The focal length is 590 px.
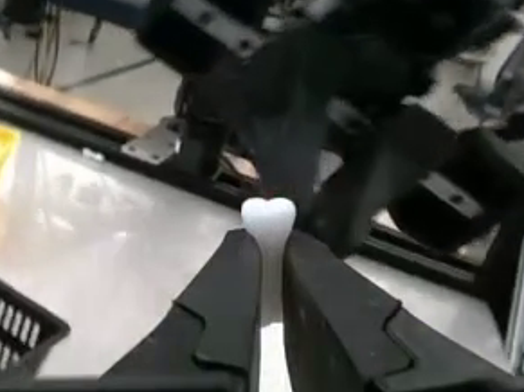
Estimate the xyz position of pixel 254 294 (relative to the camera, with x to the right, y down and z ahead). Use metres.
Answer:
(-0.001, 0.013, 0.080)

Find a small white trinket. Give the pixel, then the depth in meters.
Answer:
(267,218), 0.103 meters

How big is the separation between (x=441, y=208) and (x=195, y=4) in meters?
0.148

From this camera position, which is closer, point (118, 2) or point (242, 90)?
point (242, 90)

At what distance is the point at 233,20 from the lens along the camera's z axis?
237 mm

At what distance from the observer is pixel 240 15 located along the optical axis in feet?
0.776

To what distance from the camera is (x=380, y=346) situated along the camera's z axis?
67 millimetres

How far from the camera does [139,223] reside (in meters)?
0.572

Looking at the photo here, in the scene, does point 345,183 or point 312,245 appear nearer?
point 312,245

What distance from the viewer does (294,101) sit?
8.80 inches

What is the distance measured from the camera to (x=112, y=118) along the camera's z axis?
2.590 ft

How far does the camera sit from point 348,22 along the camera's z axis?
0.804ft

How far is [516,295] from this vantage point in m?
0.607

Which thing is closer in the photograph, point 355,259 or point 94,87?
point 355,259

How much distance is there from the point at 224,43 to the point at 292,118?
0.048 meters

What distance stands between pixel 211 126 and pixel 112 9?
0.464 meters

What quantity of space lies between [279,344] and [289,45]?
0.151 m

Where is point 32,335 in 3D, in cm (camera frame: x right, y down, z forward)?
(-13.2, 8.0, 33.1)
